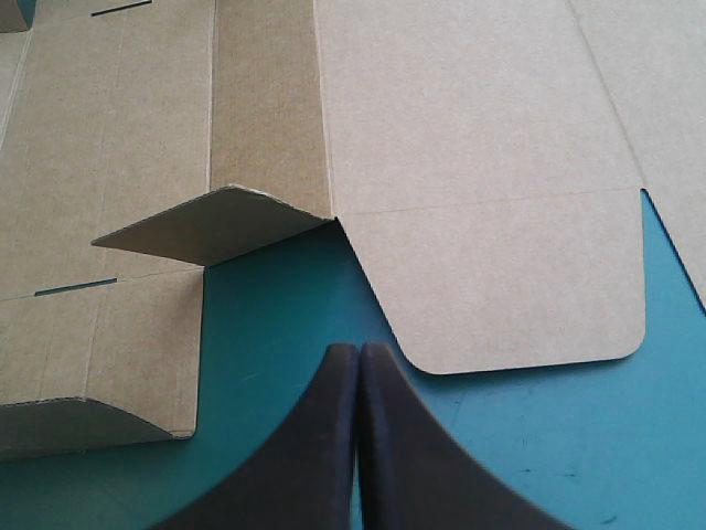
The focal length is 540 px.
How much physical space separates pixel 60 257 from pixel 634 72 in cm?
40.7

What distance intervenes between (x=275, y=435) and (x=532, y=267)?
0.26m

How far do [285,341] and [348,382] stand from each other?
0.750ft

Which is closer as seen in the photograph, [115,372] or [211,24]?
[115,372]

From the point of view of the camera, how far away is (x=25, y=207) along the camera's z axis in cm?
40.9

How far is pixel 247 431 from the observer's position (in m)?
0.30

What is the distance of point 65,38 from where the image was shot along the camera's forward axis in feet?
1.63

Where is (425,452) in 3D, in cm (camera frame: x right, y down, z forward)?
(1.0, 3.0, 7.8)

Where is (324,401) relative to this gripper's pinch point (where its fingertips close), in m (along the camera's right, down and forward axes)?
(-0.006, -0.005, -0.030)

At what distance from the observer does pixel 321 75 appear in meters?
0.41

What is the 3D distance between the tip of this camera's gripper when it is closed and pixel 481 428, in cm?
18.2

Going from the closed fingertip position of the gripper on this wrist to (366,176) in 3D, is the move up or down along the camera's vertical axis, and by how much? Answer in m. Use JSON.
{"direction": "up", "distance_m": 0.074}

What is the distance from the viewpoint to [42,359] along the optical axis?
0.34 meters

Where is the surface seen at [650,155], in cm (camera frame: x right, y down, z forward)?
(18.0, -5.1, 33.2)

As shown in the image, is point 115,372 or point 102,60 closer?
point 115,372

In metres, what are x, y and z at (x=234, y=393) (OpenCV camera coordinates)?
(-0.067, 0.088, 0.313)

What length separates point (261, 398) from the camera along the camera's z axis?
0.31 m

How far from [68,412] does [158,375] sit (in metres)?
0.09

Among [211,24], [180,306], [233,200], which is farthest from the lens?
[211,24]

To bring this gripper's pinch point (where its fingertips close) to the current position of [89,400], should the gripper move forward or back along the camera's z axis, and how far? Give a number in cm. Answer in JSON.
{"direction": "forward", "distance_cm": 10.1}

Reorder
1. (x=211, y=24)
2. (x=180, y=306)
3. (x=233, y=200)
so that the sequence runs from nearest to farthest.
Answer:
(x=233, y=200), (x=180, y=306), (x=211, y=24)

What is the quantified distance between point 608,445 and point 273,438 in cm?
24.0

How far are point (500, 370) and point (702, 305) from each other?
11.0 cm

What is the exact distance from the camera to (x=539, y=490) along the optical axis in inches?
10.34

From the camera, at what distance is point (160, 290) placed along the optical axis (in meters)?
0.35

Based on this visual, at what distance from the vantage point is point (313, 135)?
386 millimetres
